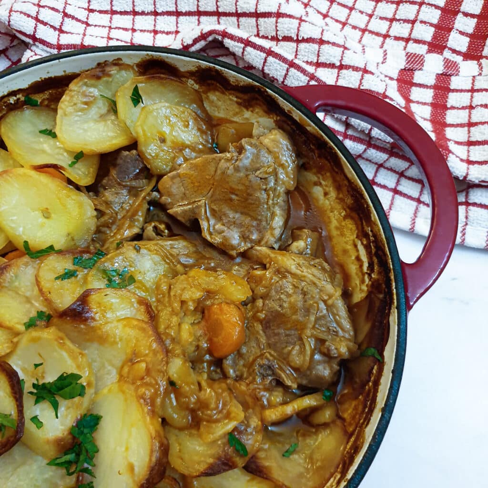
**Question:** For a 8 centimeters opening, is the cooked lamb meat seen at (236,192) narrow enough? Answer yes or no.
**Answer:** yes

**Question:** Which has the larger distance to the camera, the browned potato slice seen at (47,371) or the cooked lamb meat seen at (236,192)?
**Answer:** the cooked lamb meat

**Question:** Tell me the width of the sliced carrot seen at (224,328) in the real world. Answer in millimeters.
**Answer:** 21 millimeters

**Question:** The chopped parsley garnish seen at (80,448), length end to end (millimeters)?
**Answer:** 32 millimeters

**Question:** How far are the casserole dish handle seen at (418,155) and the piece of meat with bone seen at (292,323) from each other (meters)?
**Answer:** 0.115 meters

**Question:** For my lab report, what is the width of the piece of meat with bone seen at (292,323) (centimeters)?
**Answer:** 6.0 centimeters

